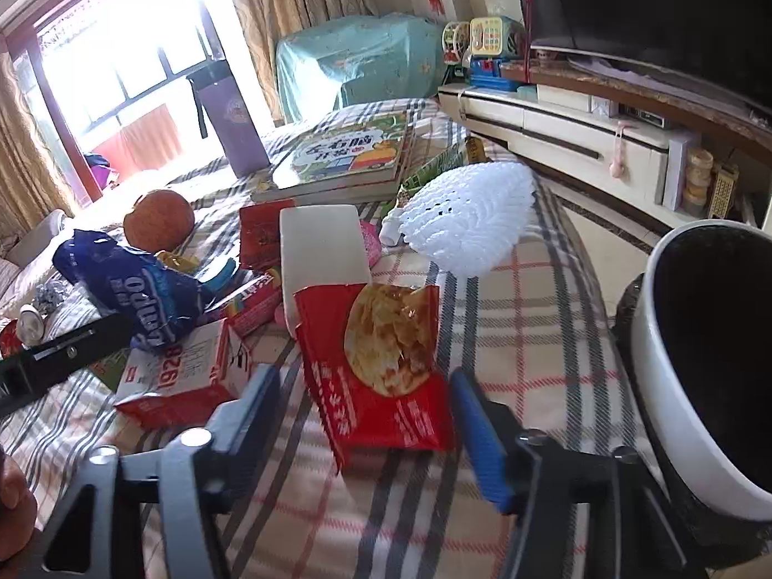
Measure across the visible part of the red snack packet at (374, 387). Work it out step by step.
Physical span ≈ 6.3 cm
Edge pixels: (364, 284), (381, 447)
Apparent span = √((381 − 364)² + (447 − 284)²) = 164 px
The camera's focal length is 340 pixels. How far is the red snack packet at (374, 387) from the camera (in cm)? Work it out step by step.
Depth = focal length × physical span ÷ apparent span = 340 × 6.3 ÷ 164 = 13.1 cm
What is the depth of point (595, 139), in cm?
82.9
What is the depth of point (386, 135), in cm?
37.6
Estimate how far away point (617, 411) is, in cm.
10.6
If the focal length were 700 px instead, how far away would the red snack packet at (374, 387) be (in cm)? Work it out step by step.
Depth = focal length × physical span ÷ apparent span = 700 × 6.3 ÷ 164 = 26.9 cm
